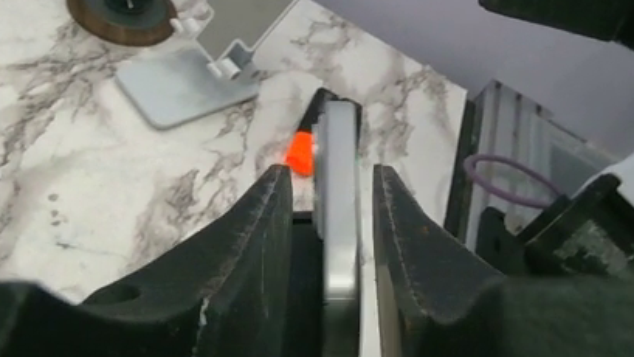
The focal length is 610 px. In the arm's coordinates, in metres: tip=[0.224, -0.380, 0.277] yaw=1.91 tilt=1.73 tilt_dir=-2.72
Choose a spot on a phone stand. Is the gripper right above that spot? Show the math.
Phone stand: at (180, 86)
Spot straight below the gripper: (332, 179)
Offset right in the image: about -0.040 m
Offset up in the image: about 0.289 m
Image right, in the arm's axes = (cos(yaw), sin(yaw)) = (cos(1.91), sin(1.91)) = (-0.333, 0.943)
Image up, in the arm's axes = (-sin(yaw), cos(yaw)) = (-0.943, -0.333)
Move = offset right * image right + offset up * image up = -0.040 * (-0.333, 0.943) + 0.289 * (-0.943, -0.333) = (-0.259, -0.134) m
New position = tip + move = (0.224, -0.380) + (-0.259, -0.134) = (-0.035, -0.514) m
Length of the move = sqrt((-0.259)^2 + (-0.134)^2) = 0.292 m
Lined up (within 0.02 m)? 0.292 >= 0.02, so no
